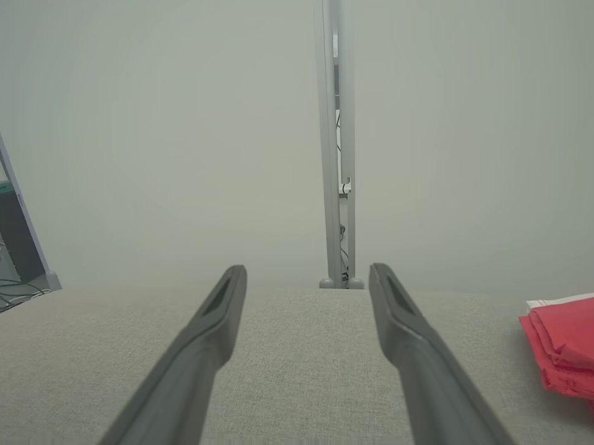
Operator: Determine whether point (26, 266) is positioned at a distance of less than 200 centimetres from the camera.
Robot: yes
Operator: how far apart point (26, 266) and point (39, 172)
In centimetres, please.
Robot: approximately 81.4 centimetres
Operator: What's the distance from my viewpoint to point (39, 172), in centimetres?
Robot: approximately 92.1 centimetres
